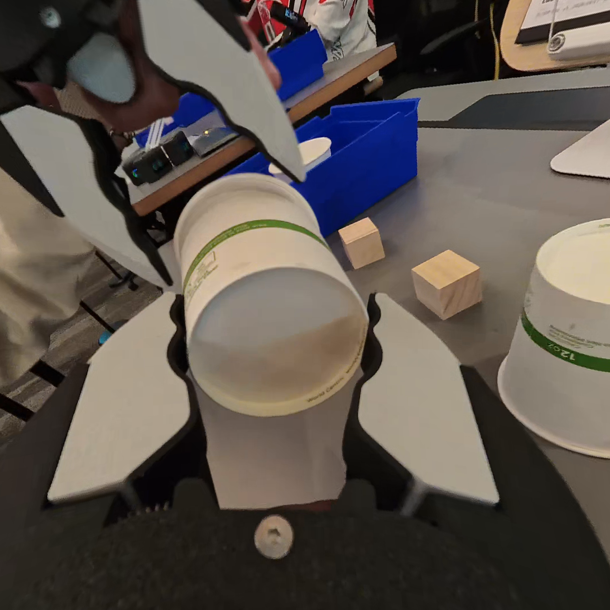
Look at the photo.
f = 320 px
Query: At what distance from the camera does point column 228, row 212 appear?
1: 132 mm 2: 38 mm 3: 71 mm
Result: 1
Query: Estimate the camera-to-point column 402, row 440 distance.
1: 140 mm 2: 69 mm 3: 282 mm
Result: 2
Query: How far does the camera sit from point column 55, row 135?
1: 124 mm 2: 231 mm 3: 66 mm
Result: 1
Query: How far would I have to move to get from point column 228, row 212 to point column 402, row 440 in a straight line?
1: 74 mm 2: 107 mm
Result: 2
